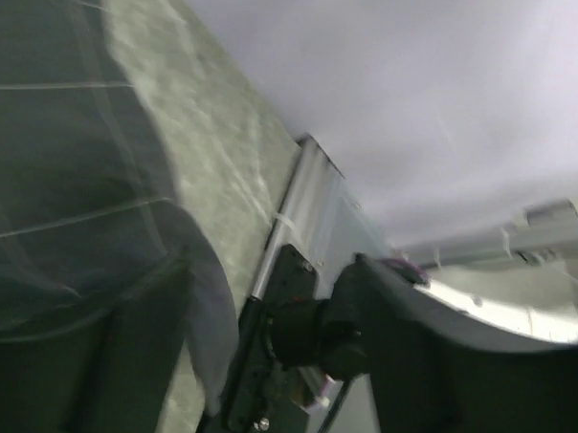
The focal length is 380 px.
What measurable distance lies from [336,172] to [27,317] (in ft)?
1.47

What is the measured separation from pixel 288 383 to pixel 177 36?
37.4 cm

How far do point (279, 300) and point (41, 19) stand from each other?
12.39 inches

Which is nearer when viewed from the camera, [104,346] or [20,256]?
[104,346]

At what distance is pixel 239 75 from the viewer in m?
0.45

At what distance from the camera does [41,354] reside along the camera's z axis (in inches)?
2.41

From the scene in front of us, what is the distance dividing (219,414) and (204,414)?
0.043 feet

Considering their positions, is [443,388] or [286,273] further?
[286,273]

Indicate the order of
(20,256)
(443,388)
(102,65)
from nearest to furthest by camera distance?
(443,388), (20,256), (102,65)

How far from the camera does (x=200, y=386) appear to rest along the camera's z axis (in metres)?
0.30

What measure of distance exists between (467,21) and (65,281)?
44.4cm

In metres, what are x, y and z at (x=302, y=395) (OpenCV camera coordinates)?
(0.015, 0.192, 0.401)

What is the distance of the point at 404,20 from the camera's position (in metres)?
0.41

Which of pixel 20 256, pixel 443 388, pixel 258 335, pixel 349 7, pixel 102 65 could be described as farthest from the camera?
pixel 349 7

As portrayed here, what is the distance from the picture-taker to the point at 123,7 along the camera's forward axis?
1.110 ft

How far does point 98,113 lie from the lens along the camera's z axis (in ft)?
0.95

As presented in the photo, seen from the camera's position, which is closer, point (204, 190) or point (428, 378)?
point (428, 378)

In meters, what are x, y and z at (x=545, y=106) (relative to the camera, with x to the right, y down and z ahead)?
(0.300, -0.129, 0.434)

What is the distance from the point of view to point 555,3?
361 millimetres

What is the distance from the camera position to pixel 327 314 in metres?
0.30

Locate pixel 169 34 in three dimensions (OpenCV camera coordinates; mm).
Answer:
(-121, -185, 377)

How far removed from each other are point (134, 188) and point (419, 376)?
0.896ft

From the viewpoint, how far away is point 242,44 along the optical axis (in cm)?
47.2
